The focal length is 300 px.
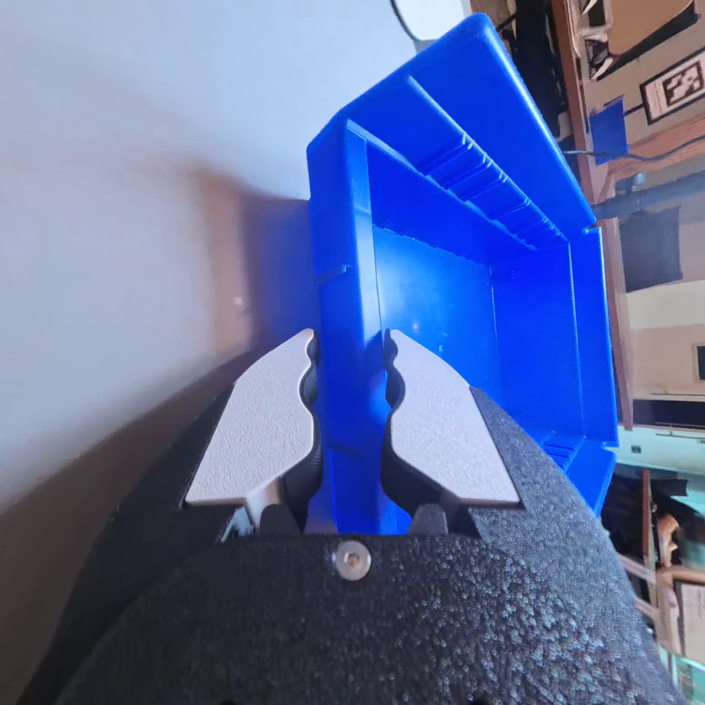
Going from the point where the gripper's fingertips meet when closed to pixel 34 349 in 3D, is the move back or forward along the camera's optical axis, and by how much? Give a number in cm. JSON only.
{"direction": "back", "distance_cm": 5.2}

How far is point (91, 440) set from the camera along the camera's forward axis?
0.329 feet

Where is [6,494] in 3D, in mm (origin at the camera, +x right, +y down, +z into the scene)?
(-101, 41, 86)

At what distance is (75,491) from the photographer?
96 millimetres

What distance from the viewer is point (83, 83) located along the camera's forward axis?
10.4cm

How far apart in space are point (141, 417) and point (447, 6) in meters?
0.463

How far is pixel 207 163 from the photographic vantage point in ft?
0.434

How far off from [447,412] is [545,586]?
4.2cm

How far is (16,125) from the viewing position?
0.092 m

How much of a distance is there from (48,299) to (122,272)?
0.075 ft

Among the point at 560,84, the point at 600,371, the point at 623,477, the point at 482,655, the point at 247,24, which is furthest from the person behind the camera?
the point at 623,477

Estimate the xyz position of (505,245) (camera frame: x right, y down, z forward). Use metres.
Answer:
(0.145, -0.102, 0.282)

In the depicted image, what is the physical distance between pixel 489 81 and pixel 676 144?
257.6 cm

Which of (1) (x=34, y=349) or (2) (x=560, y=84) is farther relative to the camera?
(2) (x=560, y=84)

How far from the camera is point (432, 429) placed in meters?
0.079

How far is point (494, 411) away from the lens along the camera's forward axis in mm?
85

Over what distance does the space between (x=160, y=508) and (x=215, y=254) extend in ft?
0.351

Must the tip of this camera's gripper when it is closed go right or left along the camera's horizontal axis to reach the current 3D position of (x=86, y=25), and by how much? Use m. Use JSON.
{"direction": "left", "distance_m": 0.095}

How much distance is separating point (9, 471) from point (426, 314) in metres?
0.233

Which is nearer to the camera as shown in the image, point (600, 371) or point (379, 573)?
point (379, 573)

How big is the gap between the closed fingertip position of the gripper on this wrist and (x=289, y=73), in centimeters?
15.4

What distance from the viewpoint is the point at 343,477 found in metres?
0.133

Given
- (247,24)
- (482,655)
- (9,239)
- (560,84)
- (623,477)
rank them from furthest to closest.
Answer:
1. (623,477)
2. (560,84)
3. (247,24)
4. (9,239)
5. (482,655)

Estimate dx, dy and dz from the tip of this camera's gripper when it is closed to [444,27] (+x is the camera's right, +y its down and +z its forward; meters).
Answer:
(0.093, -0.320, 0.154)

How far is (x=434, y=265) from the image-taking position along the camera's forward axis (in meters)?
0.256

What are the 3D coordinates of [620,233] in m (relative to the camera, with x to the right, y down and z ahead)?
(1.655, -0.733, 1.825)
